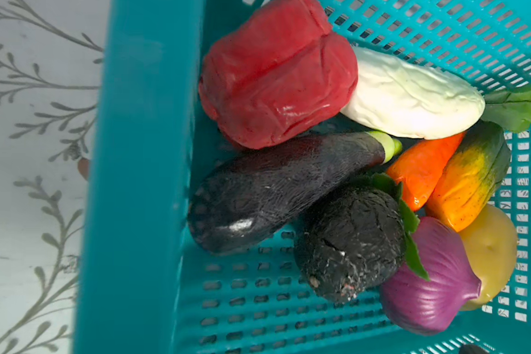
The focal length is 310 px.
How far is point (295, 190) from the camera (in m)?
0.156
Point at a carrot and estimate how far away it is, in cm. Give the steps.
Position in the image: (416, 170)
Endpoints: (405, 151), (441, 174)
Size in pixels = √((441 - 405)² + (174 - 151)²) = 43 px
Physical size ≈ 3.3 cm
Distance = focal length × physical size / size in pixels = 310 × 3.3 / 43 = 23.8 cm
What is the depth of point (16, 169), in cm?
12.9
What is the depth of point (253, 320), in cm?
18.3
